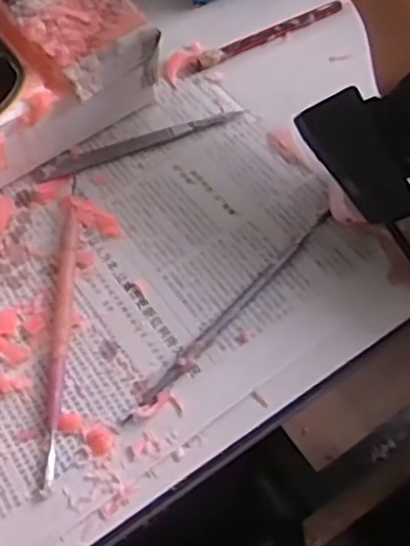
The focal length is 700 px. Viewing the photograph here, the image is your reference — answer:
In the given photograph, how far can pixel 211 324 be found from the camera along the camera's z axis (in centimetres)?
36.9

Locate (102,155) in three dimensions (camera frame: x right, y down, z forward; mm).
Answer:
(-63, -72, 421)

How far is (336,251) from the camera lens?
1.312 ft

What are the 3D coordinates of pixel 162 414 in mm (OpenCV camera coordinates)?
(-22, 67, 351)

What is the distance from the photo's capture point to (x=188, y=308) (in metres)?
0.38

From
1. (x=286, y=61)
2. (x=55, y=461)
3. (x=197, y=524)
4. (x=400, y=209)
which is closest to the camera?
(x=55, y=461)

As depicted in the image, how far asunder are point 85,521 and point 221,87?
0.885ft

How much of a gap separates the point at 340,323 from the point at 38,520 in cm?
17.6

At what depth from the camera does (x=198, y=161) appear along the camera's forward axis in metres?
0.42

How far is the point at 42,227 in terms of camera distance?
0.40 metres

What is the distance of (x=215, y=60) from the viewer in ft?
1.49

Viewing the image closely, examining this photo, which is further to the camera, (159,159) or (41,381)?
(159,159)

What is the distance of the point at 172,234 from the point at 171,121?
0.273 feet

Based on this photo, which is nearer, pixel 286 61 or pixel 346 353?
pixel 346 353

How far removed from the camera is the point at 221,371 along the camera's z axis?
14.34 inches

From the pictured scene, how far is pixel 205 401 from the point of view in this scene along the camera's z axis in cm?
35.7

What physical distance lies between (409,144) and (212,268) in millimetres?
119

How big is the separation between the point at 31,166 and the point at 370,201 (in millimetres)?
192

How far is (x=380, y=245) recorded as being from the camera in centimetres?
40.1

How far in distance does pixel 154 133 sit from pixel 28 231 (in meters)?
0.10

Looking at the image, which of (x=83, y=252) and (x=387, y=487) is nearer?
(x=83, y=252)

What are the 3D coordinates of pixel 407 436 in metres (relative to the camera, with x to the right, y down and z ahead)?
(0.119, 0.095, 0.468)

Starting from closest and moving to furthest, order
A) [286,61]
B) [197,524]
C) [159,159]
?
[159,159] < [286,61] < [197,524]
